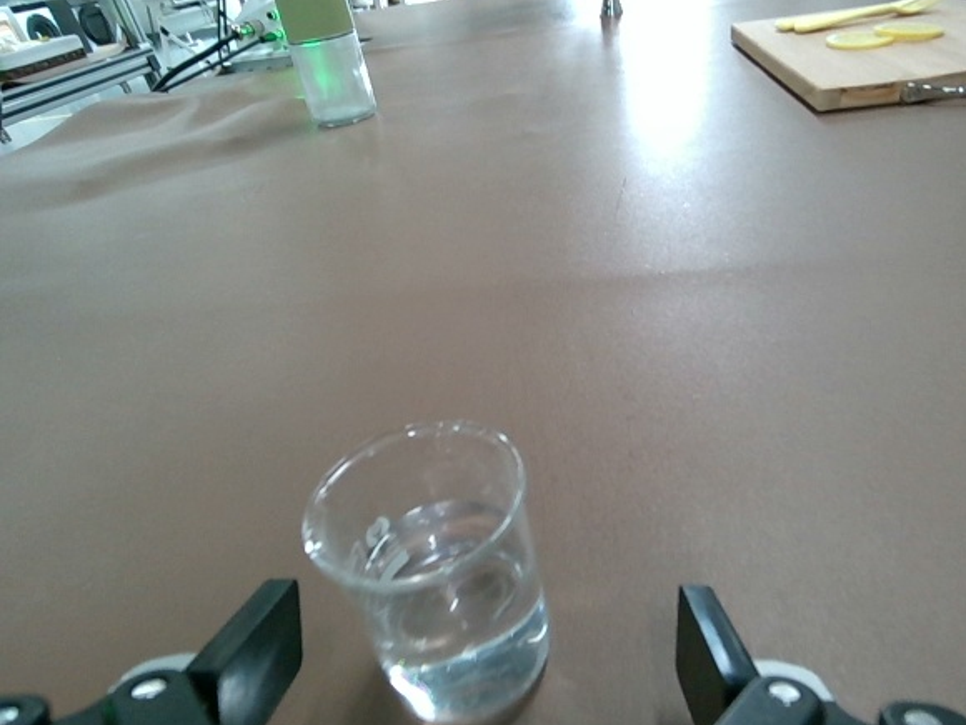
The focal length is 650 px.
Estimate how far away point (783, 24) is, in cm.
67.5
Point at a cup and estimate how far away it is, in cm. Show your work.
Position in the image: (417, 525)
Edges: (371, 439), (530, 685)
Size in the image = sqrt((530 - 371)^2 + (685 - 439)^2) = 293 px
Physical size ≈ 7.3 cm
Depth = focal length * physical size / size in the image = 650 * 7.3 / 293 = 16.2 cm
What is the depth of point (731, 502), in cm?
19.9
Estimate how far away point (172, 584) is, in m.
0.203
